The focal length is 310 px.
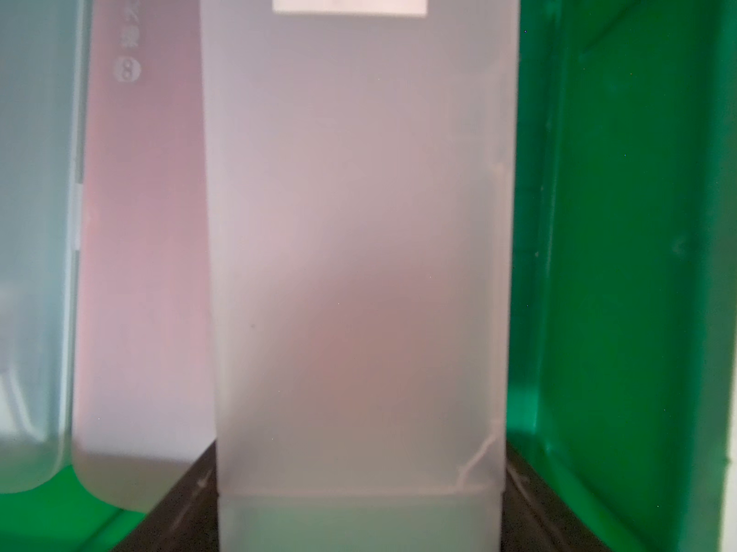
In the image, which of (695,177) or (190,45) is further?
(190,45)

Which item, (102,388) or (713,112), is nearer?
(713,112)

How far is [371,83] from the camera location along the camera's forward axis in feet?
0.25

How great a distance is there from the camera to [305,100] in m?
0.07

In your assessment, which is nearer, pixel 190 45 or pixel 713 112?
pixel 713 112

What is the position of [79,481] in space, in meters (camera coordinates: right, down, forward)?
(-0.120, 0.080, 0.129)

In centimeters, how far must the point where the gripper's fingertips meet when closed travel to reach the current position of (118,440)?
10.7

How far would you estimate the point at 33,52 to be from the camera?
12.3cm

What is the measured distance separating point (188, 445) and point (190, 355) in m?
0.03

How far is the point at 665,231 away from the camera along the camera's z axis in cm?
7.9

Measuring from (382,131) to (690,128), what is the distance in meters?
0.07

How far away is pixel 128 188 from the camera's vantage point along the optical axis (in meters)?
0.12

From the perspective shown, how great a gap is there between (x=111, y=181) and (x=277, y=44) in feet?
0.31

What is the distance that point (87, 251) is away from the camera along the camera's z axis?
0.407ft

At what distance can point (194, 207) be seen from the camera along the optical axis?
0.12m

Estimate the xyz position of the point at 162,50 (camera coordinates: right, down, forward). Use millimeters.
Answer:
(-81, -82, 121)

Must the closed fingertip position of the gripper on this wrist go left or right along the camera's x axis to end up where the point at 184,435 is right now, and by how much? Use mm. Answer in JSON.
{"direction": "left", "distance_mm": 75}

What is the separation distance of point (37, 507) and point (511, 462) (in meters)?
0.17

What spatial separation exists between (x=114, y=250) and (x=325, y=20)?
0.373 feet

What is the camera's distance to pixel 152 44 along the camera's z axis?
4.78 inches

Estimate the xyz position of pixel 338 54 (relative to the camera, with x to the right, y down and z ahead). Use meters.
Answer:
(-0.007, -0.050, 0.075)

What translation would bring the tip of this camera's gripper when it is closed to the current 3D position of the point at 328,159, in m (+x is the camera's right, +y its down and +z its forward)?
(-0.011, -0.077, -0.019)

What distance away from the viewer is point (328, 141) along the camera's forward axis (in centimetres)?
7.6

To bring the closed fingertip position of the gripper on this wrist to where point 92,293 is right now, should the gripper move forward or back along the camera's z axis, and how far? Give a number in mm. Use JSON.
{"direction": "forward", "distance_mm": 29}
